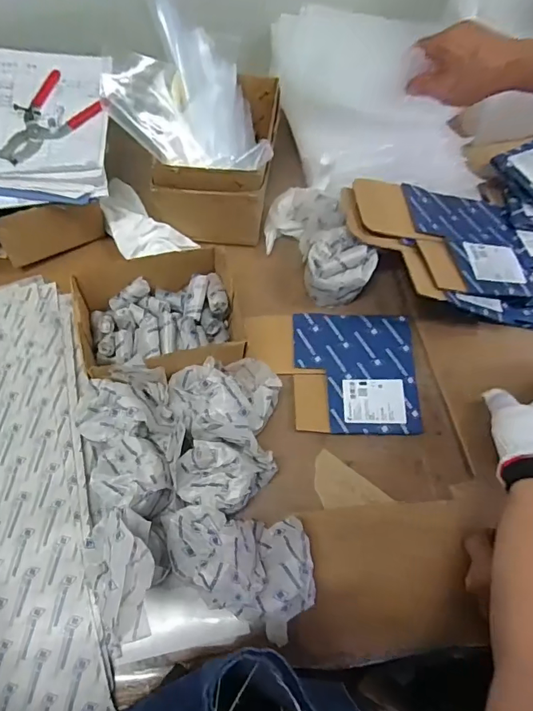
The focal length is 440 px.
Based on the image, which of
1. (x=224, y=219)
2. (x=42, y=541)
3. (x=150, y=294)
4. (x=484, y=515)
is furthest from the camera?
(x=224, y=219)

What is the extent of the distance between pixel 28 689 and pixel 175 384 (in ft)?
1.272

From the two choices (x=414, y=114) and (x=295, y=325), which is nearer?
(x=295, y=325)

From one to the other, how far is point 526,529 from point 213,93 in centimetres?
63.7

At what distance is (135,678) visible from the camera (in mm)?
416

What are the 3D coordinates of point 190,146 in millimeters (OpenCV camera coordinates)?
(-107, -258, 635)

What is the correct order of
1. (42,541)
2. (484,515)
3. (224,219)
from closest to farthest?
(42,541) < (484,515) < (224,219)

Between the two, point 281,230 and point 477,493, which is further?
point 281,230

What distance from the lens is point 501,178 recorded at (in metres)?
0.756

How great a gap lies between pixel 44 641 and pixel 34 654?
0.019 m

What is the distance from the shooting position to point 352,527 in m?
0.521

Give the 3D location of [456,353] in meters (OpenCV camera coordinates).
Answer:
(0.252, 0.011, 0.667)

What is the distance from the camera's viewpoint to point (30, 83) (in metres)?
0.658

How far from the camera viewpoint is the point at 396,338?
2.093ft

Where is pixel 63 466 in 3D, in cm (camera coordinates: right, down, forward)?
(-25.6, 14.1, 50.0)

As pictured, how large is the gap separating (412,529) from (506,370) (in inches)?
10.15

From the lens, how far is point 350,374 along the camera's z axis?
0.607 metres

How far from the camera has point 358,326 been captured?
643 mm

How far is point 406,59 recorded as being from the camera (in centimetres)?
69.8

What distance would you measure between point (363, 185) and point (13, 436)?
1.808 feet

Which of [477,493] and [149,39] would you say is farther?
[149,39]

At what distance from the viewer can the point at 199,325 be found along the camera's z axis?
1.931 feet

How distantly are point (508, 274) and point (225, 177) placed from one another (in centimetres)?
38.0
